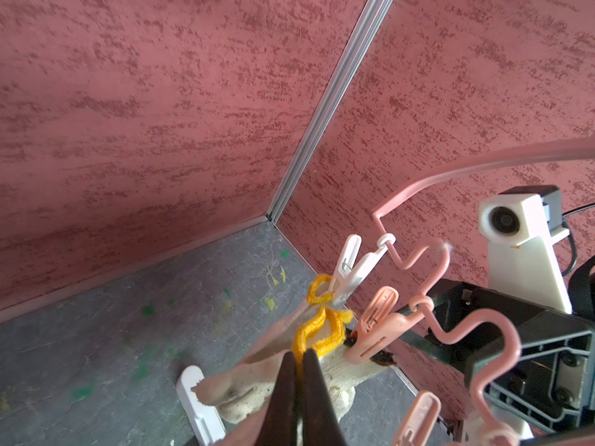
Query: whether point (122, 174) is farther from the viewer than point (184, 225)
Result: nope
Query: whether point (288, 137) is farther from the viewer than point (572, 196)
Result: yep
Query: whether point (15, 132) is farther from the viewer than point (244, 44)
Result: nope
Query: what is distance of point (530, 425) to the camera
Result: about 14.2 cm
Query: Find the distance between point (572, 196) and point (288, 137).
Result: about 54.5 cm
Query: I'd like to know the distance between point (184, 225) and point (530, 425).
Result: about 57.6 cm
